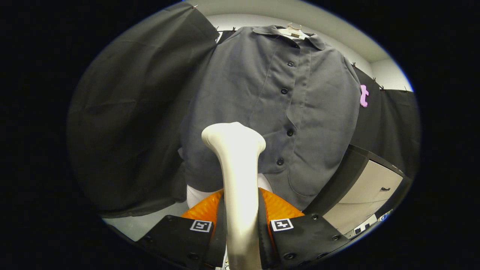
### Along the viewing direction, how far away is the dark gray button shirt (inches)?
9.7 in

